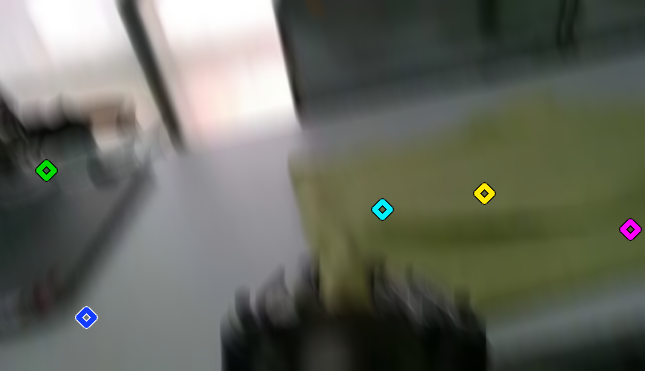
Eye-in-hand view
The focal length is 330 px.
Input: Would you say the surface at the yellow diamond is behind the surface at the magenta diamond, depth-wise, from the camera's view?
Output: yes
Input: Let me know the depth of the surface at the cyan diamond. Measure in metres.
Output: 0.346
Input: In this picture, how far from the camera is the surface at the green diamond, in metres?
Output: 0.698
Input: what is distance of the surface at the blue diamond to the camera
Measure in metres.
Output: 0.287
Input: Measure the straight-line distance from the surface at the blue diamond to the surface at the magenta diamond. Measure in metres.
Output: 0.459
